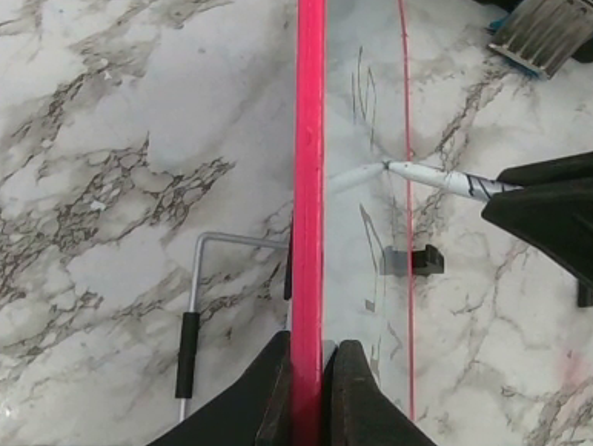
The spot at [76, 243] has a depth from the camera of 368mm.
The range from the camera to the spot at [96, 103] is 394mm.
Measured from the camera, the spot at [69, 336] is 353mm away.
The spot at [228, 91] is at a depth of 425mm.
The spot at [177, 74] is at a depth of 416mm.
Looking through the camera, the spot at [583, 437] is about 448mm away.
